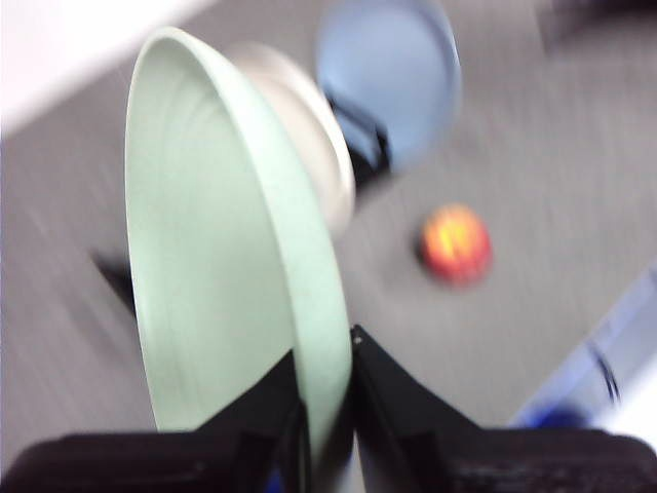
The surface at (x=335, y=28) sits 565 millimetres from the camera.
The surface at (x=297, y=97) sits 443 millimetres from the camera.
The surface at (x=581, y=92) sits 636 millimetres from the camera.
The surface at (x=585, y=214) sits 554 millimetres from the camera.
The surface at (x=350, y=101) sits 587 millimetres from the camera.
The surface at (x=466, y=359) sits 492 millimetres from the camera.
